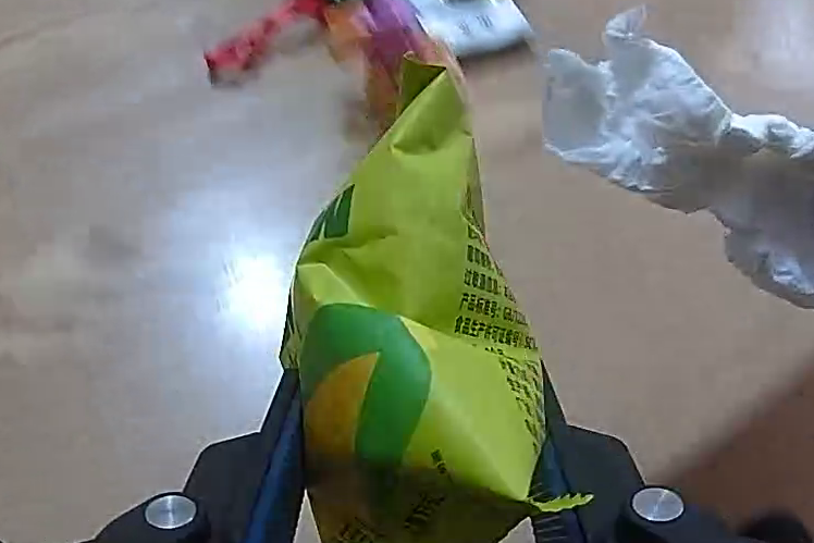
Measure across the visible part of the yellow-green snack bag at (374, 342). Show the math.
Physical size ≈ 3.6 cm
Endpoints: (292, 367), (514, 301)
Apparent size = √((514 - 292)² + (367 - 301)²) = 232 px
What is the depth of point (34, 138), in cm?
28.3
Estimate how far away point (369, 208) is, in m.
0.104
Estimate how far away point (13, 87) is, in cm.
30.8
